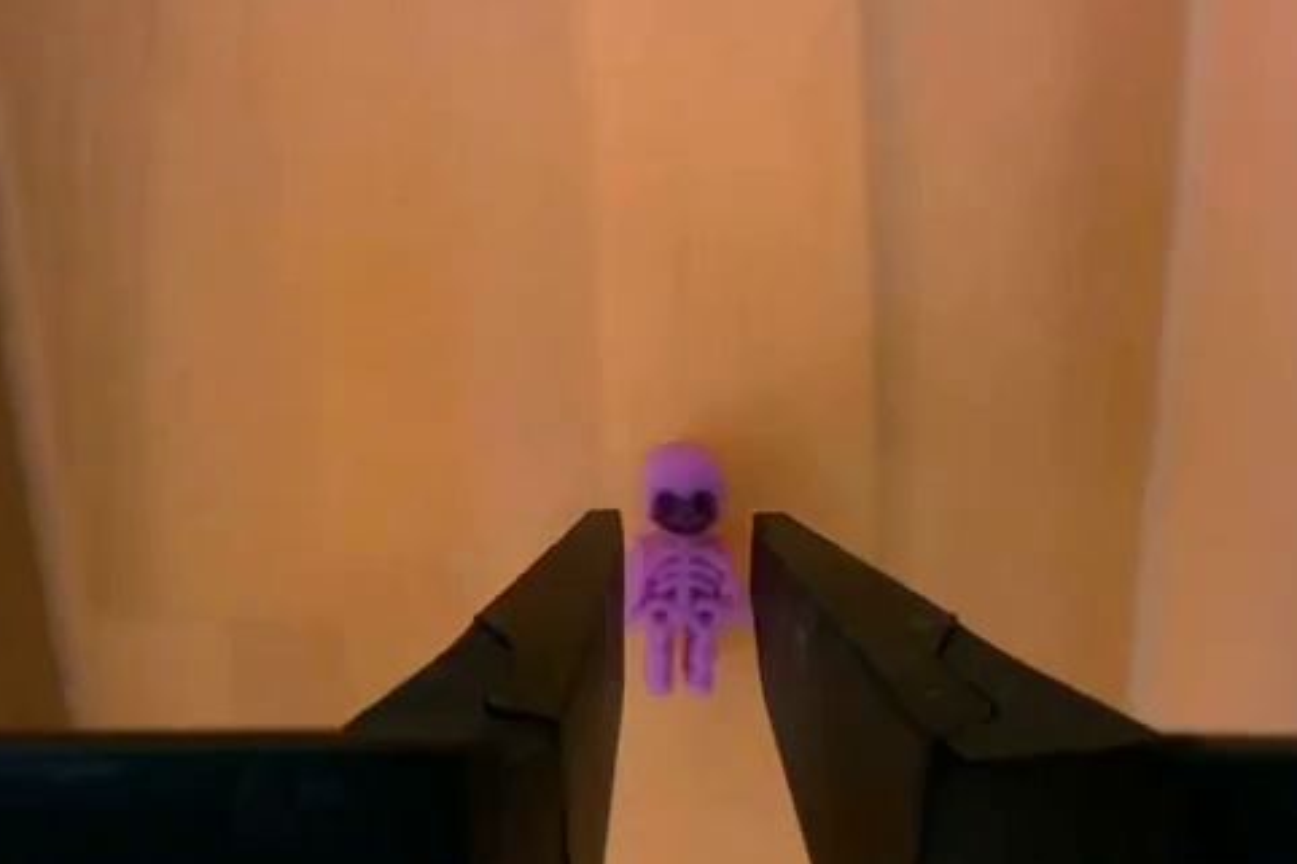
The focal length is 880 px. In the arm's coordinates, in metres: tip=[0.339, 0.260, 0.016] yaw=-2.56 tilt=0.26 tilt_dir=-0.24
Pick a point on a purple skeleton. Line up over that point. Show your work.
Purple skeleton: pixel (684, 588)
Going straight down, the gripper lands at: (695, 533)
Error right in the picture ≈ -0.001 m
Error up in the picture ≈ -0.007 m
Picture right, in the arm's axes = (cos(yaw), sin(yaw)) = (cos(-2.56), sin(-2.56)) = (-0.836, -0.549)
Picture up, in the arm's axes = (-sin(yaw), cos(yaw)) = (0.549, -0.836)
Move = error right × picture right + error up × picture up = -0.001 × (-0.836, -0.549) + (-0.007) × (0.549, -0.836) = (-0.003, 0.006) m
New position = tip + move = (0.339, 0.260) + (-0.003, 0.006) = (0.336, 0.266) m
Distance to move = √((-0.003)² + 0.006²) = 0.007 m
Lined up to begin with (within 0.02 m)? 0.007 < 0.02, so yes
